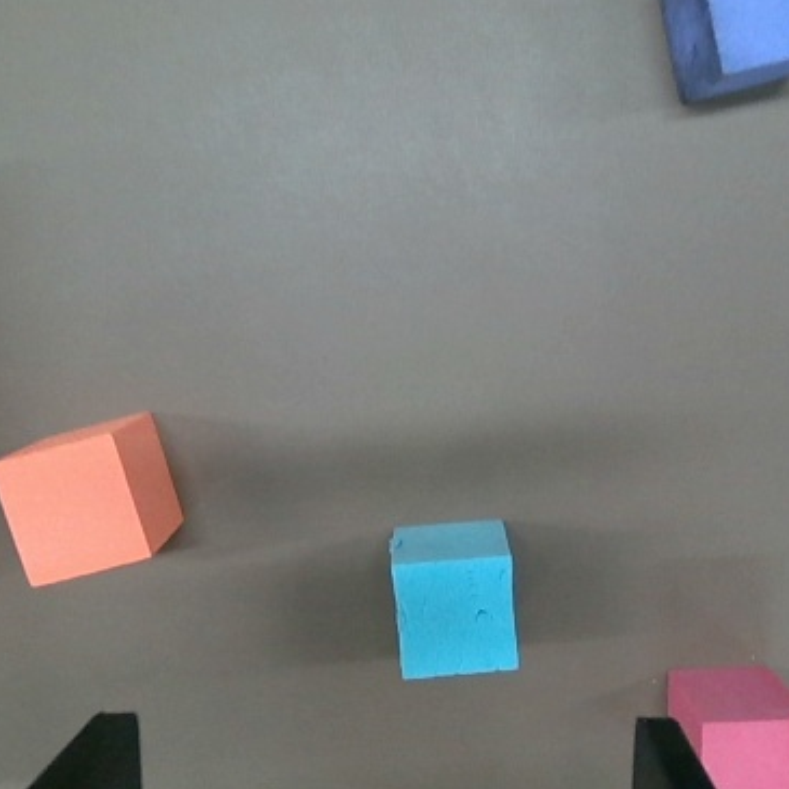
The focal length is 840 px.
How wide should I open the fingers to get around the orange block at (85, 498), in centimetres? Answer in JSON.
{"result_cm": 7.9}

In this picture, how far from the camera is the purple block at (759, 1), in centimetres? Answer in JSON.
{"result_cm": 35.8}

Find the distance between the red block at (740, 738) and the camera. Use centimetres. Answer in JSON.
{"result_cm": 42.3}

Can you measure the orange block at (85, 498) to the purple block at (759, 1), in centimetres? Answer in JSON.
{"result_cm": 37.3}

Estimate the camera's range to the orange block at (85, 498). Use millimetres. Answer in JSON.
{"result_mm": 386}

